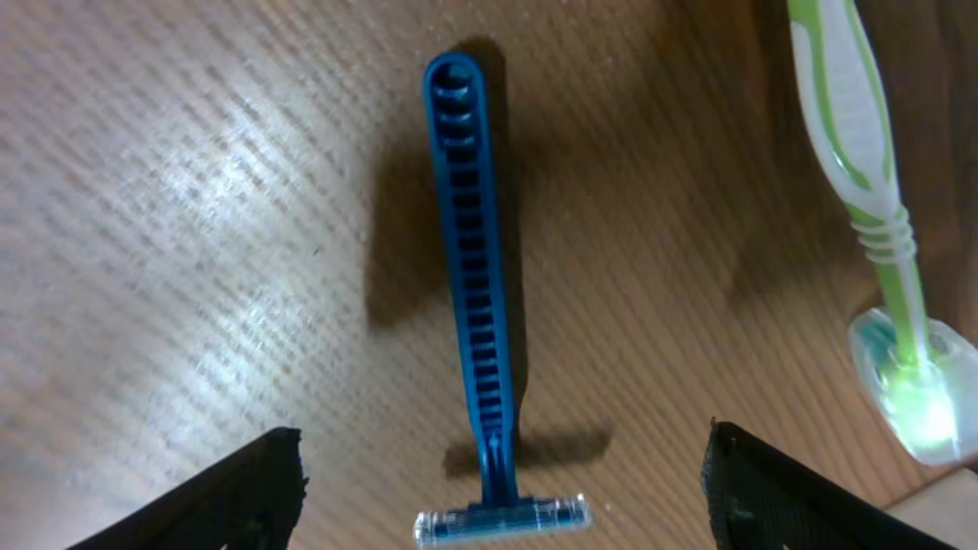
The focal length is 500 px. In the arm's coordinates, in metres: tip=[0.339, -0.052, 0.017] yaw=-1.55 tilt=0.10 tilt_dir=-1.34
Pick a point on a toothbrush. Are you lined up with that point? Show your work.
Toothbrush: pixel (914, 359)
Where the gripper would land: (479, 386)
Offset right in the image ≈ 0.093 m
Offset up in the image ≈ 0.011 m
Image right, in the arm's axes = (cos(yaw), sin(yaw)) = (cos(-1.55), sin(-1.55)) = (0.021, -1.000)
Image up, in the arm's axes = (-sin(yaw), cos(yaw)) = (1.000, 0.021)
Move = offset right · image right + offset up · image up = 0.093 · (0.021, -1.000) + 0.011 · (1.000, 0.021) = (0.013, -0.093) m
Target = tip + move = (0.339, -0.052) + (0.013, -0.093) = (0.352, -0.145) m
Length of the move = √(0.013² + (-0.093)²) = 0.094 m
Lined up (within 0.02 m)? 0.094 ≥ 0.02, so no
